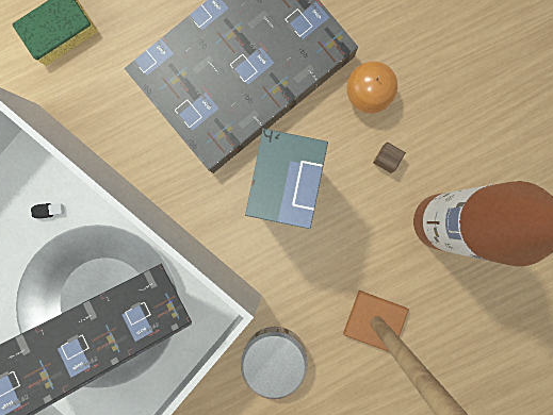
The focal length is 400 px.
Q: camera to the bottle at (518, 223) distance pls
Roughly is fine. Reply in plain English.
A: In this image, the depth of the bottle at (518, 223) is roughly 31 cm.
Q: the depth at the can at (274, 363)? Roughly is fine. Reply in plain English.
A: From the viewpoint of this photo, the can at (274, 363) is 51 cm away.
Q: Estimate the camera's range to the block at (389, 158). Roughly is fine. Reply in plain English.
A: The camera is separated from the block at (389, 158) by 51 cm.
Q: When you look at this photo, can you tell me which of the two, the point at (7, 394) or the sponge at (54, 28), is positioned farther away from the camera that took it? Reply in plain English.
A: Of the point at (7, 394) and the sponge at (54, 28), the one farther from the camera is the sponge at (54, 28).
